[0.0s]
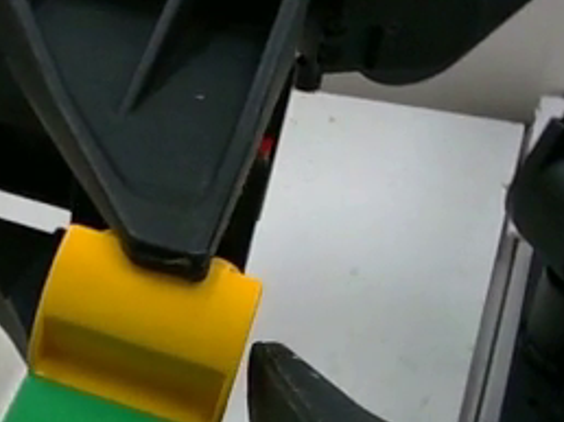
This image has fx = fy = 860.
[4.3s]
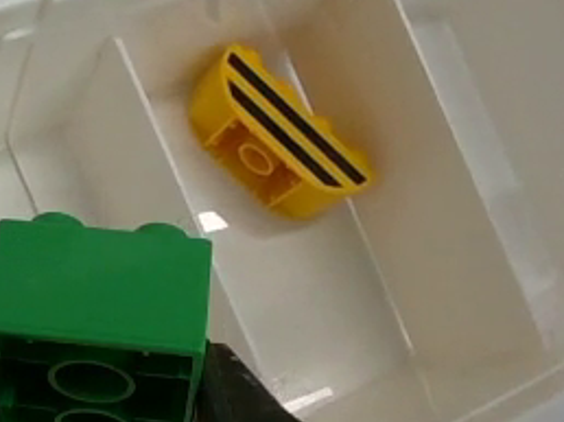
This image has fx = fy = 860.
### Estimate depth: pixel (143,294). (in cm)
12.0

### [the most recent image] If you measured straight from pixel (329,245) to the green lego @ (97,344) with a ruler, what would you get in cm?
19.7

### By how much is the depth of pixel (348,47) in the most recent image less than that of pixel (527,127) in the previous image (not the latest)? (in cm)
46.9

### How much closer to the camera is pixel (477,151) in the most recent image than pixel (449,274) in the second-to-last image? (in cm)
23.5

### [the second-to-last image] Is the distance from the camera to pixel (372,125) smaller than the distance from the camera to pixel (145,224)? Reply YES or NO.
NO

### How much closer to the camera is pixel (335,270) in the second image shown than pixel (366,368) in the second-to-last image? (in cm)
20.9

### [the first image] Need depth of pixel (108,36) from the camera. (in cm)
17.2

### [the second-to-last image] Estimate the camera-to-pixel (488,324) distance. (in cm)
54.8

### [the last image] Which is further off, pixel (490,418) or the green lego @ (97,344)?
pixel (490,418)

